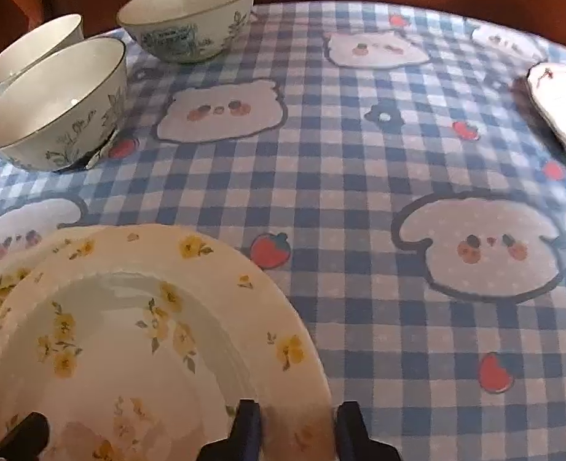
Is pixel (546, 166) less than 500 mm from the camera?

Yes

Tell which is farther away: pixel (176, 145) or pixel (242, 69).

Pixel (242, 69)

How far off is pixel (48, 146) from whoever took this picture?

206 mm

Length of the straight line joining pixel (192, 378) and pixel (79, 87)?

263 mm

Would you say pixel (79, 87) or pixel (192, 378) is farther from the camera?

Pixel (79, 87)

